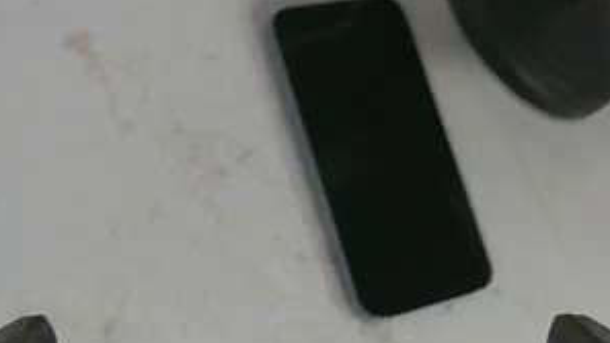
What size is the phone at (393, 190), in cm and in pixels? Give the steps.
Real span ≈ 14.4 cm
Endpoints: (336, 3), (429, 305)
Apparent span = √((429 − 336)² + (305 − 3)²) = 316 px
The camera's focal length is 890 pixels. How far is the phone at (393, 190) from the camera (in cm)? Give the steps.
Distance = focal length × real span ÷ apparent span = 890 × 14.4 ÷ 316 = 40.6 cm
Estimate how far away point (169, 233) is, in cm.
35.7
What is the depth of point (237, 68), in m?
0.389
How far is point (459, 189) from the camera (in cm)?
40.4
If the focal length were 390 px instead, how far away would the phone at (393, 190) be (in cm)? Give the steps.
Distance = focal length × real span ÷ apparent span = 390 × 14.4 ÷ 316 = 17.8 cm
